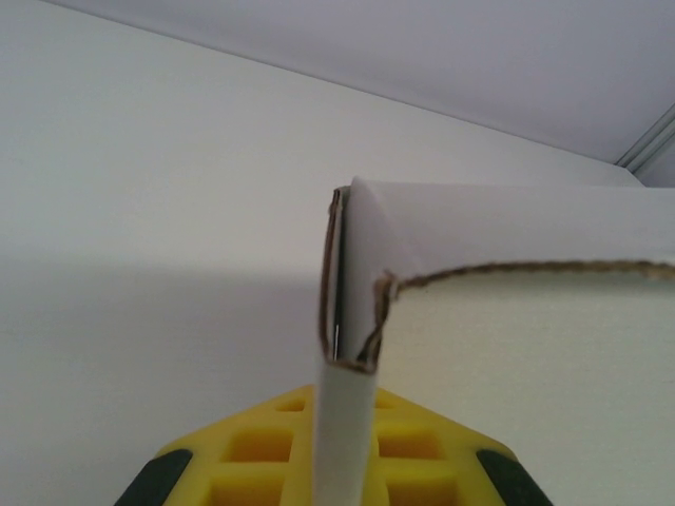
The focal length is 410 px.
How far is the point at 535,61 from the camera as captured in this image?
2.047 feet

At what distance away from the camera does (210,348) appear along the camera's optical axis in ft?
0.751

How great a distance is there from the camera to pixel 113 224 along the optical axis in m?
0.262

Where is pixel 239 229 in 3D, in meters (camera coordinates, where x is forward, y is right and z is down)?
(0.301, -0.068, -0.017)

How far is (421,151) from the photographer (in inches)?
19.77

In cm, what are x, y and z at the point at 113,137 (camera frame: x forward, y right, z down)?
(31.9, -17.1, -9.0)

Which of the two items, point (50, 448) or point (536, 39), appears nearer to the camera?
point (50, 448)

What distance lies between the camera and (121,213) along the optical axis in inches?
10.67

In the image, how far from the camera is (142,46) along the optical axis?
0.435 metres

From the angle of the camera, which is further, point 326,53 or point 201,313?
point 326,53

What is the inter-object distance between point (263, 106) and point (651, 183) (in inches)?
28.69

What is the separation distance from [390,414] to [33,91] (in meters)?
0.383

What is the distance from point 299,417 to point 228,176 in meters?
0.290

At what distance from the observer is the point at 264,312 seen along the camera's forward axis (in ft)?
0.847

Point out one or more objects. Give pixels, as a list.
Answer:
- paper box [345, 432]

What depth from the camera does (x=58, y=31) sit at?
39.6cm

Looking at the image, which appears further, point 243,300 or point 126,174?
point 126,174

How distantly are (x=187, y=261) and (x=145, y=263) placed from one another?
0.025 metres
